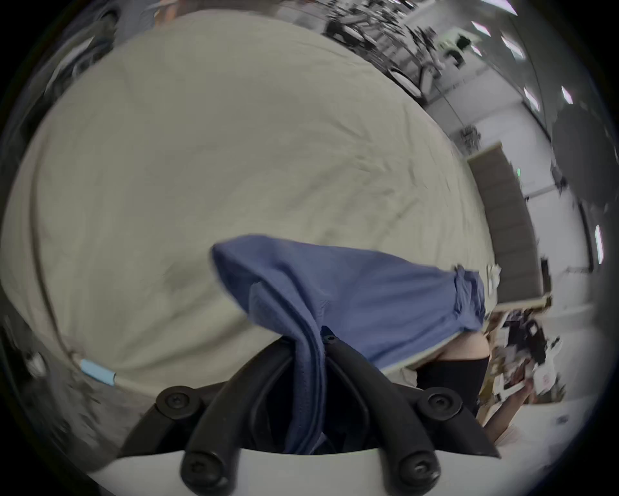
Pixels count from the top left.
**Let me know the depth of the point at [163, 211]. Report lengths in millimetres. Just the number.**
151

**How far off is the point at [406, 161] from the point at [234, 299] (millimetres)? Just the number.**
461

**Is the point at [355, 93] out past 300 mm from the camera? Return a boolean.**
true

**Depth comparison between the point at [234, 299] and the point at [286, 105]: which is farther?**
point at [286, 105]

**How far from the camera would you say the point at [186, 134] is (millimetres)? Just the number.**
168

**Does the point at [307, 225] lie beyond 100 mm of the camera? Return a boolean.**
true

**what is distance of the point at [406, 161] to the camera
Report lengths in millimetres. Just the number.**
378

